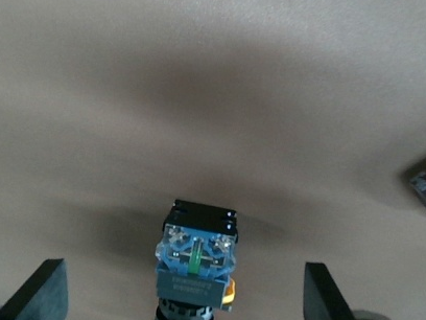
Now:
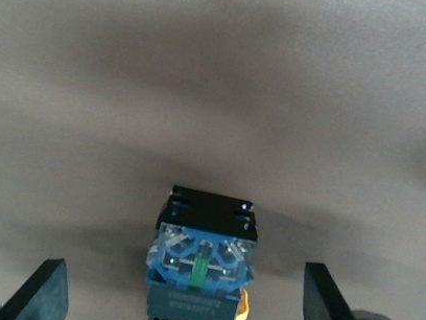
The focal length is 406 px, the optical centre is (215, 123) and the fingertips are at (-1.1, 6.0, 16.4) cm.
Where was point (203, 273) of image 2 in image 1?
[197, 262]
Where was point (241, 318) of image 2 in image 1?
[229, 299]
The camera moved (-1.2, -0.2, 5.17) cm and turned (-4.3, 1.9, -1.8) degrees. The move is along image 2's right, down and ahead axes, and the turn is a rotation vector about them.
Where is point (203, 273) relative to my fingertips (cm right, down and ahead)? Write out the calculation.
Match in image 1: (197, 262)
Lens distortion: small
With the camera's turn undone = (197, 262) rotated by (4.3, -1.9, 1.8) degrees = (180, 228)
Parallax in y = 228 - 273 = -45 px
Pixels from centre = 228 - 123 = 105 px
Depth = (focal length * move down - pixels from centre * move ahead) / parallax = (406 * (-0.2) - 105 * 5.17) / (-45) = (-81.2 - 542.85) / (-45) = -624.05 / (-45) = 13.9 cm
Right of the camera = (x - centre x) * depth / focal length = (203 - 215) * 13.9 / 406 = -0.4 cm
Down from the camera = (y - centre y) * depth / focal length = (273 - 123) * 13.9 / 406 = 5.1 cm
From the fingertips = (right, down, depth) - fingertips = (-0.4, 5.1, 13.9) - (-1.1, 6.0, 16.4) = (0.7, -0.9, -2.5) cm
Between the fingers? maybe
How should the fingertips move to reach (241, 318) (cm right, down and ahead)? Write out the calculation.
Match in image 1: (229, 299)
Lens distortion: small
With the camera's turn undone = (229, 299) rotated by (4.3, -1.9, 1.8) degrees = (210, 264)
Parallax in y = 264 - 318 = -54 px
Pixels from centre = 264 - 123 = 141 px
Depth = (focal length * move down - pixels from centre * move ahead) / parallax = (406 * (-0.2) - 141 * 5.17) / (-54) = (-81.2 - 728.97) / (-54) = -810.17 / (-54) = 15.0 cm
Right of the camera = (x - centre x) * depth / focal length = (241 - 215) * 15.0 / 406 = 1.0 cm
Down from the camera = (y - centre y) * depth / focal length = (318 - 123) * 15.0 / 406 = 7.2 cm
From the fingertips = (right, down, depth) - fingertips = (1.0, 7.2, 15.0) - (-1.1, 6.0, 16.4) = (2.1, 1.2, -1.4) cm
Between the fingers? maybe
